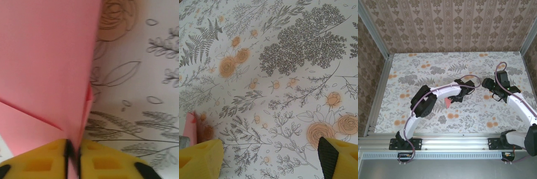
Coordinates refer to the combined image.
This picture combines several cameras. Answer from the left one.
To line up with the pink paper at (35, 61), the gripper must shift left.
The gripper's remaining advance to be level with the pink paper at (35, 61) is 3 cm.
